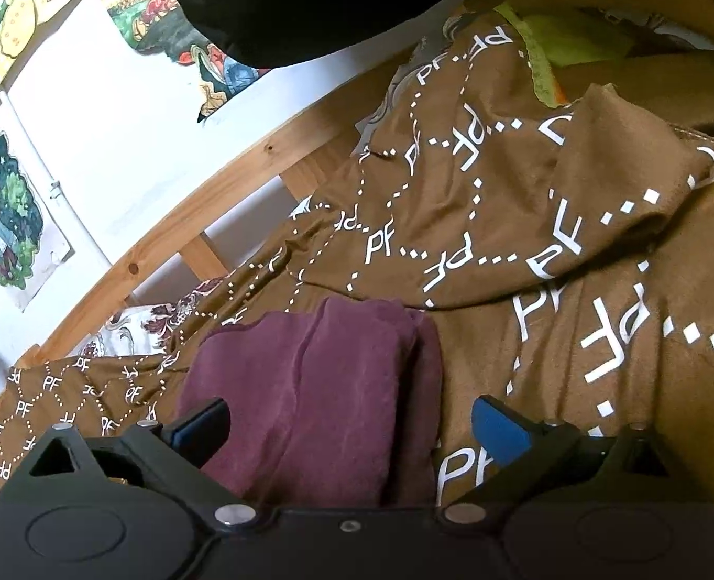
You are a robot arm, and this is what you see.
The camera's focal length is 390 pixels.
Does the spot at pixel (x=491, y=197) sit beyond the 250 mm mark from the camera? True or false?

False.

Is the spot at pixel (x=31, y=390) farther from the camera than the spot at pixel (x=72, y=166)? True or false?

False.

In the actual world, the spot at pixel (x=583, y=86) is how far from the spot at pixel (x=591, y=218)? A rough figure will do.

Around 119 mm.

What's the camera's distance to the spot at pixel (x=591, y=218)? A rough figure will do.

Around 122 mm.

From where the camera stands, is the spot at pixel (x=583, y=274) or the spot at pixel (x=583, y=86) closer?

The spot at pixel (x=583, y=274).

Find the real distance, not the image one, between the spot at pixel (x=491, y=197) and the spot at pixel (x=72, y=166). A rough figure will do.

Around 695 mm.

